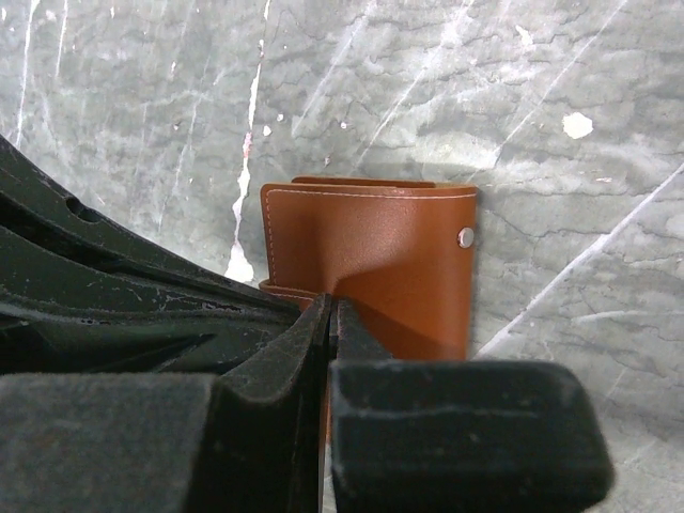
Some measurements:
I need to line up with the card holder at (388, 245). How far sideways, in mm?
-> right by 16 millimetres
